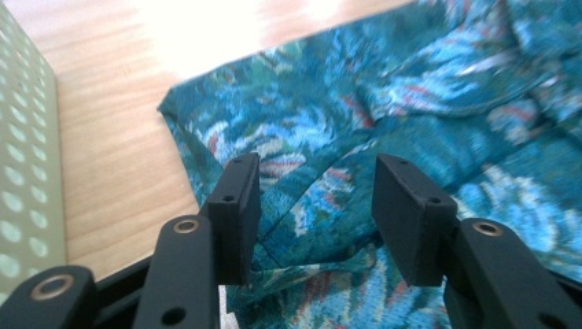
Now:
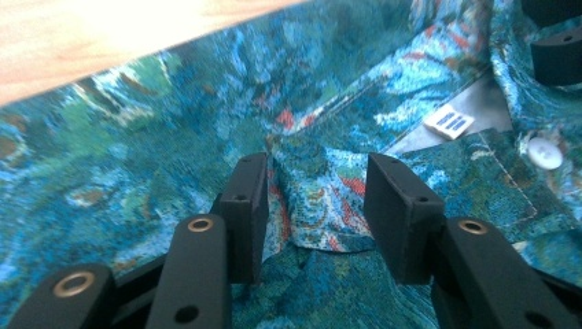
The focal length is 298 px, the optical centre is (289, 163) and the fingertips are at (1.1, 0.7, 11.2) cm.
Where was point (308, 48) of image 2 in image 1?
[377, 38]
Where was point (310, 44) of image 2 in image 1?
[379, 36]
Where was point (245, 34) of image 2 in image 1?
[340, 30]
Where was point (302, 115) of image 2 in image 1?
[373, 76]
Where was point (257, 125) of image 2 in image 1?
[347, 80]
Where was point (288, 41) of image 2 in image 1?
[365, 34]
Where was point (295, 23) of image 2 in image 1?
[370, 24]
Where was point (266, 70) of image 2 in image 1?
[352, 50]
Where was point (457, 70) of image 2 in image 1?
[482, 47]
